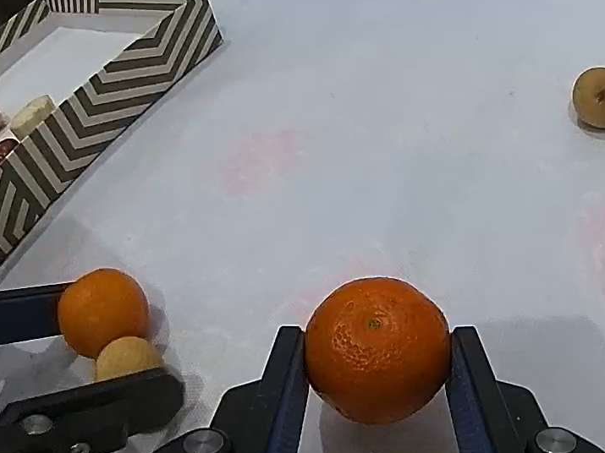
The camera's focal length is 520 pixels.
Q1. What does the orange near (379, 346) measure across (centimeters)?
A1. 3.2 centimeters

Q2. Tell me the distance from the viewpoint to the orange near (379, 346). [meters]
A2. 0.106 meters

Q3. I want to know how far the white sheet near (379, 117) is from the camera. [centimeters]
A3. 21.8 centimeters

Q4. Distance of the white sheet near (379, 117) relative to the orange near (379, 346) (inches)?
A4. 5.2 inches

